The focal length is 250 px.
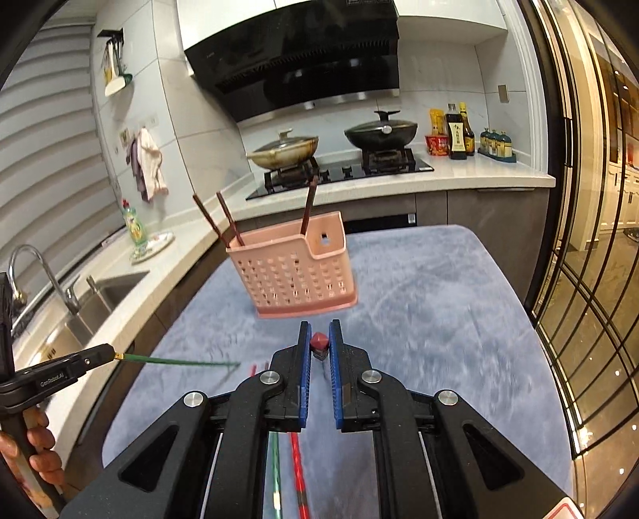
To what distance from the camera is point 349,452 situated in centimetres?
21.5

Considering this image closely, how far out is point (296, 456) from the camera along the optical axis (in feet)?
0.725

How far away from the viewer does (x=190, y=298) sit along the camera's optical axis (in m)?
0.652

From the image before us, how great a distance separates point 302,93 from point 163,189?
81.2cm

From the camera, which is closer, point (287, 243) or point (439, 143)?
point (287, 243)

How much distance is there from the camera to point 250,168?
1377mm

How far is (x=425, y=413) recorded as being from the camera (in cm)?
6.3

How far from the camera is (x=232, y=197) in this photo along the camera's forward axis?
1112 millimetres

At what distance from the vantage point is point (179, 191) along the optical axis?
0.876m

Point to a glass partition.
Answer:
(578,279)

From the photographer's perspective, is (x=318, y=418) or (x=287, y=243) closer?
(x=318, y=418)

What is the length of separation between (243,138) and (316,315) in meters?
1.284

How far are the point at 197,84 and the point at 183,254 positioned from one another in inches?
34.21

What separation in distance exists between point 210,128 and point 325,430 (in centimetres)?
124.6

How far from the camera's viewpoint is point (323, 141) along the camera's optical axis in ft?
4.086

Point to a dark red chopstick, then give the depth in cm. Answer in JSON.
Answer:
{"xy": [320, 342], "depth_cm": 11.8}

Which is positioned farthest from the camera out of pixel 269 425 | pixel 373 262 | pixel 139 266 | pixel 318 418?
pixel 139 266

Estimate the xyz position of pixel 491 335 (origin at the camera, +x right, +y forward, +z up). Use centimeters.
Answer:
(24.3, 28.3, -9.5)

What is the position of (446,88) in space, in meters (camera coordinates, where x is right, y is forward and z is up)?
(0.684, 0.956, 0.985)
